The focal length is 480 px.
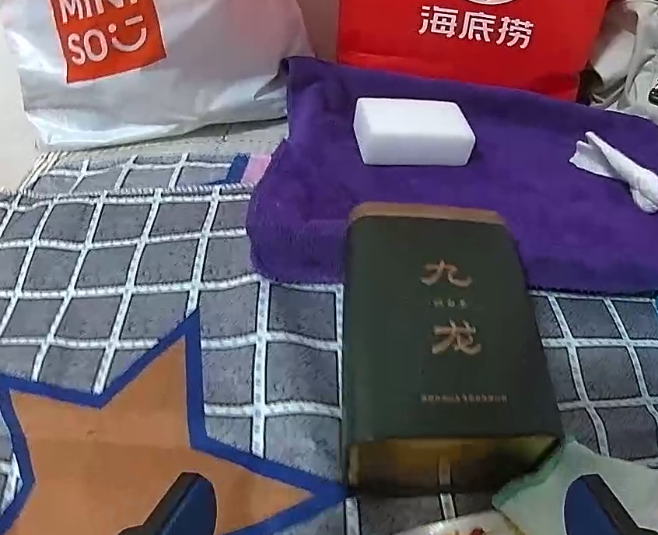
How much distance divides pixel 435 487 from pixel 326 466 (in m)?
0.05

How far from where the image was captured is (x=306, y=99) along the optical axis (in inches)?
14.03

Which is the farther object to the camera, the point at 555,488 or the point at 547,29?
the point at 547,29

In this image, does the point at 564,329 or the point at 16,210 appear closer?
the point at 564,329

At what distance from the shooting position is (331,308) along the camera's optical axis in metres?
0.26

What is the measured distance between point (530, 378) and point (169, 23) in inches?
11.78

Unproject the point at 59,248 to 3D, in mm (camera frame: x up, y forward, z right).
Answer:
(20, 288, -182)

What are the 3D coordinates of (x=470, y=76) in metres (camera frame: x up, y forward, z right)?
(0.173, 0.389, 0.118)

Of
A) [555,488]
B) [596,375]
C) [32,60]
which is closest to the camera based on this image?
[555,488]

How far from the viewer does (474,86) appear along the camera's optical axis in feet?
1.27

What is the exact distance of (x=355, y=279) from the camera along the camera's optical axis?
0.19 m

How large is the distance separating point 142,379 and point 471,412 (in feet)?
0.53

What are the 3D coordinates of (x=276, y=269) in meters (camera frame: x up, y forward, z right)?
(-0.001, 0.260, -0.029)

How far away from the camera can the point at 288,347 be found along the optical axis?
23.4 cm

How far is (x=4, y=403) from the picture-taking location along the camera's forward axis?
0.684ft

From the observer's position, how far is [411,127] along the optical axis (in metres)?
0.33

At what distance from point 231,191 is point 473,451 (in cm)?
23.9

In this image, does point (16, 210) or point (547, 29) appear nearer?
point (16, 210)

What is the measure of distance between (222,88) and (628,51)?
1.233 ft

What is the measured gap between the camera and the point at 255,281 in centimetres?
26.3

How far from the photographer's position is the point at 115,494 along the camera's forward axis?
7.17 inches

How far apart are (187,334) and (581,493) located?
0.21 meters

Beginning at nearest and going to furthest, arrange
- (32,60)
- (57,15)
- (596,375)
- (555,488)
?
(555,488) < (596,375) < (57,15) < (32,60)
